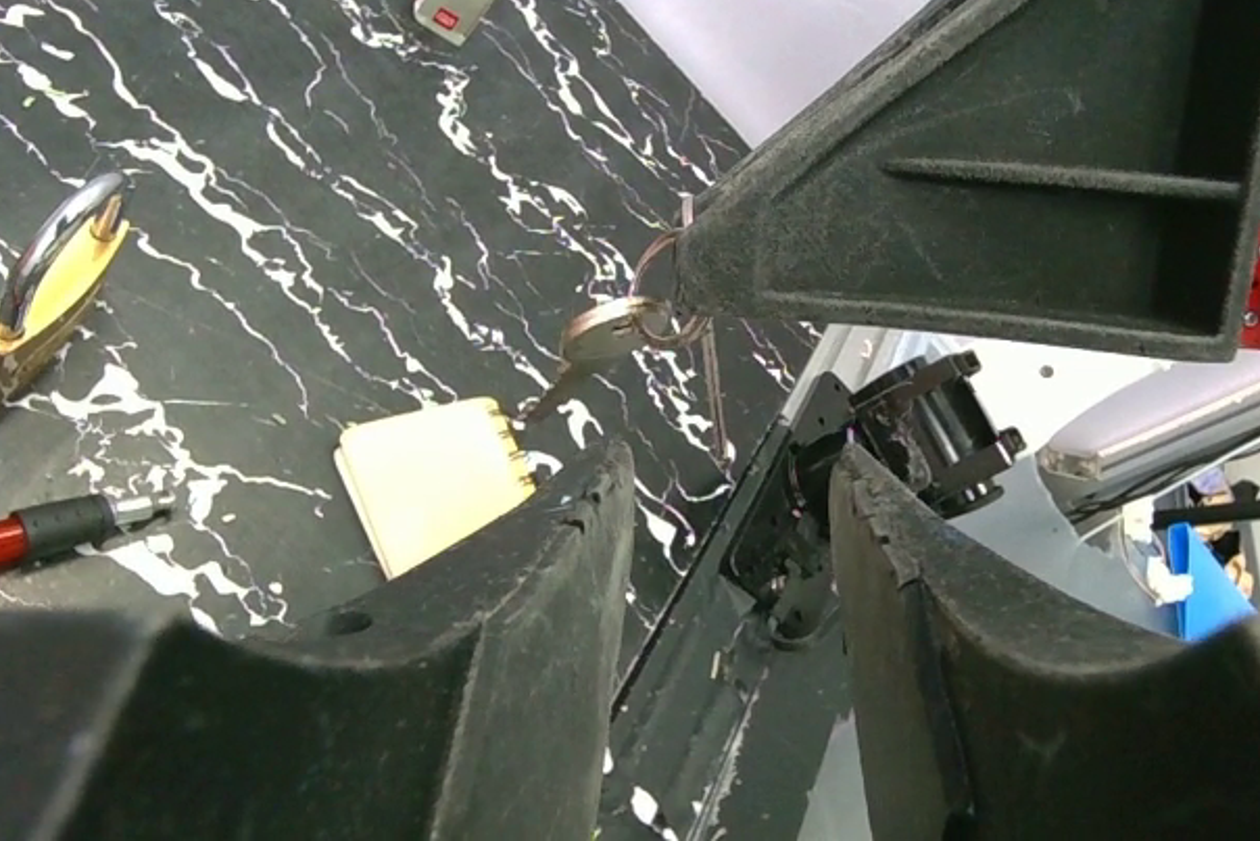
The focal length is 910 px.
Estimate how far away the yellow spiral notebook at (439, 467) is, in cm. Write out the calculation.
Real size ≈ 7.9 cm
Edges: (357, 509), (510, 432)
Apparent size = sqrt((510 - 357)^2 + (509 - 432)^2) = 171 px
Depth = focal length * real size / apparent size = 910 * 7.9 / 171 = 42.0 cm
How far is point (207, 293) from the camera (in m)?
0.382
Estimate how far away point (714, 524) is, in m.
0.516
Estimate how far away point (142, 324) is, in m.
0.358
